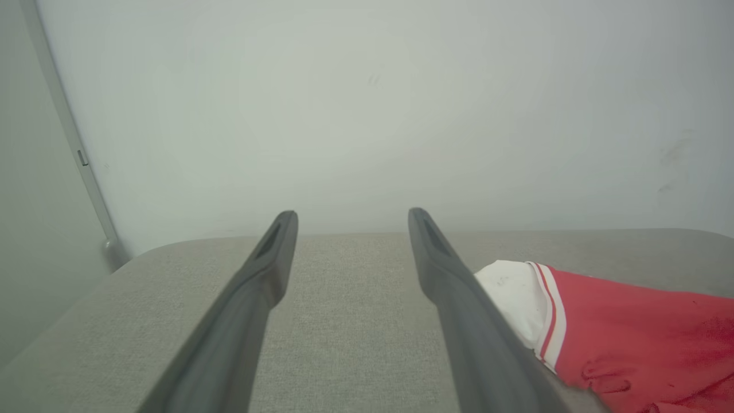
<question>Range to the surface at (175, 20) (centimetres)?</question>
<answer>51.4</answer>
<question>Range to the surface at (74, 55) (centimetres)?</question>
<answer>52.6</answer>
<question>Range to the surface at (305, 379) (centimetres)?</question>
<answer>23.7</answer>
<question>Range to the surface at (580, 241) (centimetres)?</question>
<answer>44.9</answer>
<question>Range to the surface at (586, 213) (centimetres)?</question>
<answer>68.9</answer>
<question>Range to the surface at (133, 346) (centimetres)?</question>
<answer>26.9</answer>
